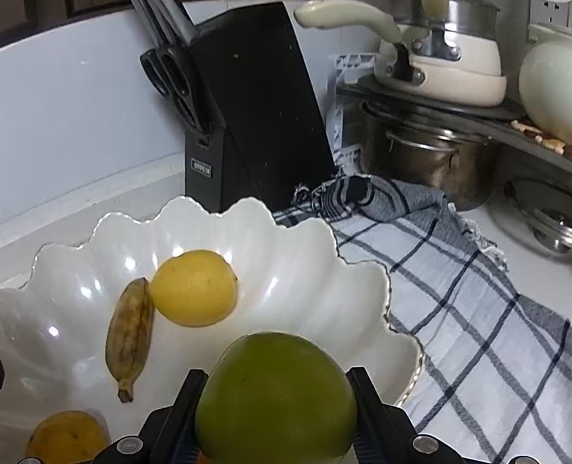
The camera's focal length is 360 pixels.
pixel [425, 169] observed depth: 38.8 centimeters
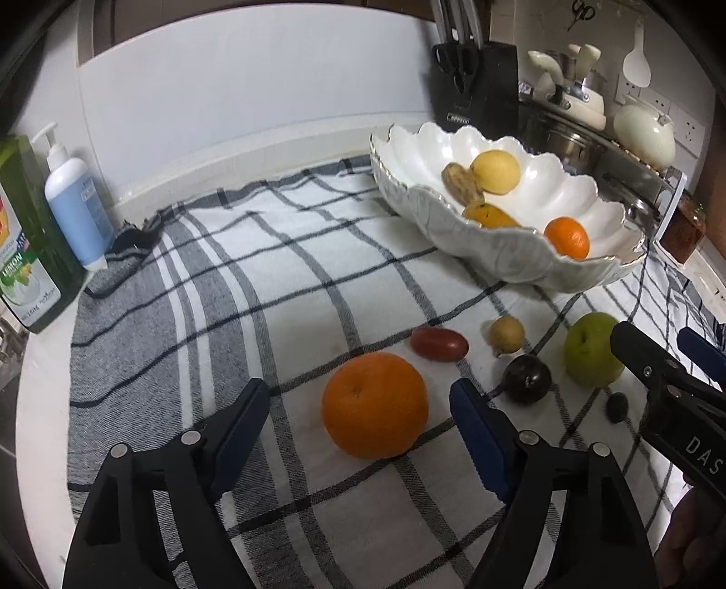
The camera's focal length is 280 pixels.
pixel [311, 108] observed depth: 31.2 centimeters
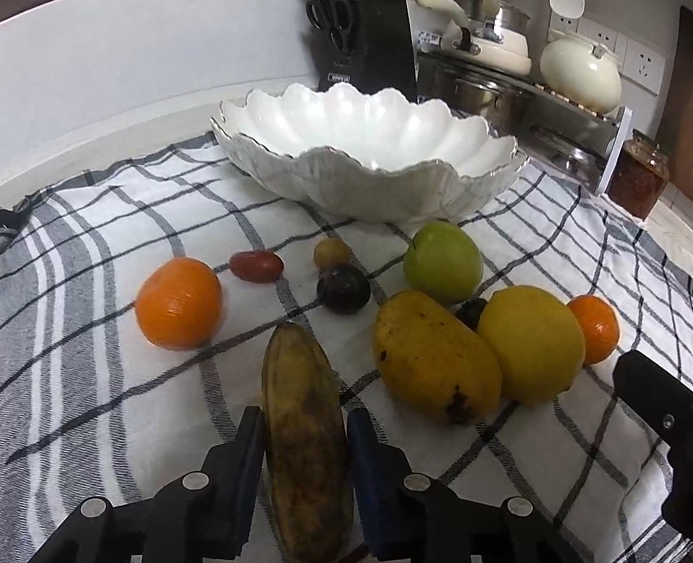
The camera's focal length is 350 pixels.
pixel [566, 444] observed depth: 14.4 centimeters
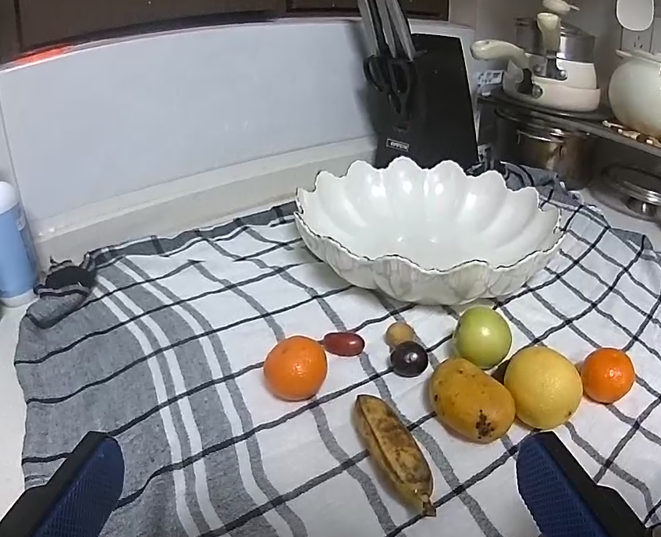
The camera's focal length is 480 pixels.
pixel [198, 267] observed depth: 50.8 centimeters
